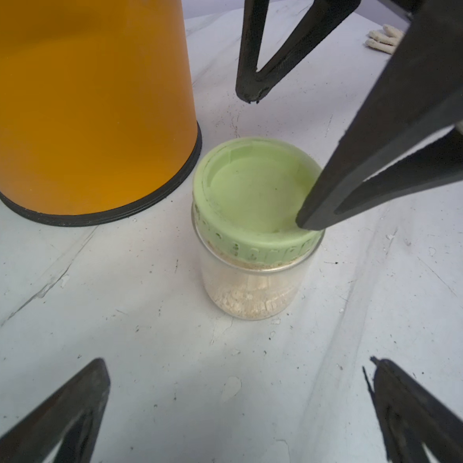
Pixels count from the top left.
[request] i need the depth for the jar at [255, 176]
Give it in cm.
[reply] 15.2
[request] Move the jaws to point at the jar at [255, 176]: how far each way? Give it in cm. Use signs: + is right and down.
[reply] (0.6, -4.3)
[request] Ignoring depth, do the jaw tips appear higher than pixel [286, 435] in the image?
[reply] yes
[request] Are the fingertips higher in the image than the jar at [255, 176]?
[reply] no
